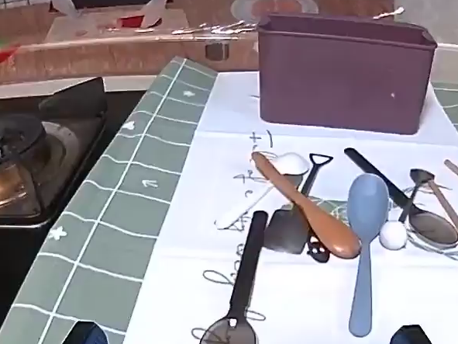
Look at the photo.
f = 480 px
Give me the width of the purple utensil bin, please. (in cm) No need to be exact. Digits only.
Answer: 18
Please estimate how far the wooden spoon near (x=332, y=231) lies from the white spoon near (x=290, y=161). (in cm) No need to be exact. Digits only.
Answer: 11
